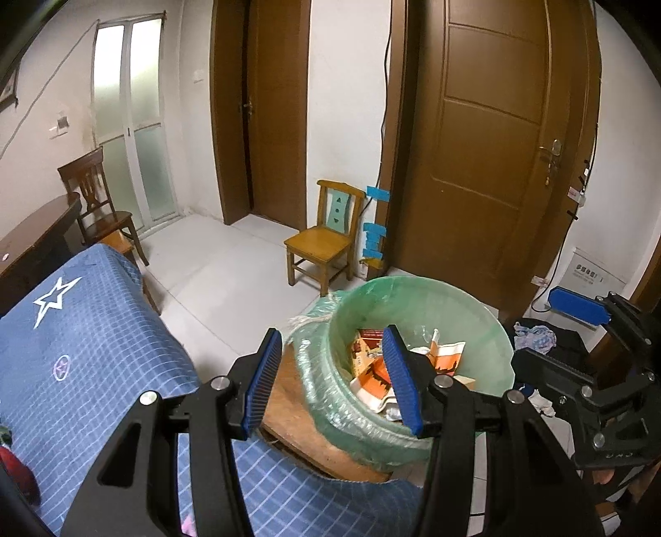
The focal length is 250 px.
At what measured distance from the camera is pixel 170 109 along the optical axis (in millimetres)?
1516

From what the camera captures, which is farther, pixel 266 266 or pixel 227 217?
pixel 227 217

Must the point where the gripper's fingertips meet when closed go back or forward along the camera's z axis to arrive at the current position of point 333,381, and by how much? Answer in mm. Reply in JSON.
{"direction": "forward", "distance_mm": 83}

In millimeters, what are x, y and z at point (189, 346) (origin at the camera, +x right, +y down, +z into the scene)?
(-736, 377, 1116)

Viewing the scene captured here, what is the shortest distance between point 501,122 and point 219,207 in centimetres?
210.4

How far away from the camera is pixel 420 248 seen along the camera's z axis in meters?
1.48

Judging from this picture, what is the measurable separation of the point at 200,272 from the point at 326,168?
1062mm

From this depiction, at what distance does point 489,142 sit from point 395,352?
126.9cm

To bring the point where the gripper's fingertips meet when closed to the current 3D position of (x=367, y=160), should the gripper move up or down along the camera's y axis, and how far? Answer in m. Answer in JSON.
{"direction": "up", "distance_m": 0.591}

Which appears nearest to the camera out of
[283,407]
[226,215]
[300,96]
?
[283,407]

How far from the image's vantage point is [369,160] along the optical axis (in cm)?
115.9

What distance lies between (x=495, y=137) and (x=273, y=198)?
164.4 centimetres

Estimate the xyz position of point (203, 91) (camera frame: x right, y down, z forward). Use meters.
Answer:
(-0.986, -1.379, 1.371)

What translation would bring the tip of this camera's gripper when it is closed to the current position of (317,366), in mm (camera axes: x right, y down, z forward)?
(-14, 54, 100)

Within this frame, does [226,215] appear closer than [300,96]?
No

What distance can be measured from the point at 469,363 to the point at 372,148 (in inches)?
43.22

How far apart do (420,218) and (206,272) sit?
1.40 m

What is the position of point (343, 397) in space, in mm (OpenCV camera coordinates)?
(9, 108, 202)

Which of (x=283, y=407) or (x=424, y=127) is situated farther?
(x=424, y=127)

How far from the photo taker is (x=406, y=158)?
1.20 m

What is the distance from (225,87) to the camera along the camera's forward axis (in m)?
1.37

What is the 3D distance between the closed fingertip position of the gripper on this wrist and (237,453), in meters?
0.12

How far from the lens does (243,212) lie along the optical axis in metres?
2.12

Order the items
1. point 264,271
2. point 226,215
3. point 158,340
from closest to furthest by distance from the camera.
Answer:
1. point 158,340
2. point 264,271
3. point 226,215

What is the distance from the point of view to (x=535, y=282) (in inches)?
36.01

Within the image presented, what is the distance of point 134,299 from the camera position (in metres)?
0.26

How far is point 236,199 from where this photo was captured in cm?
199.5
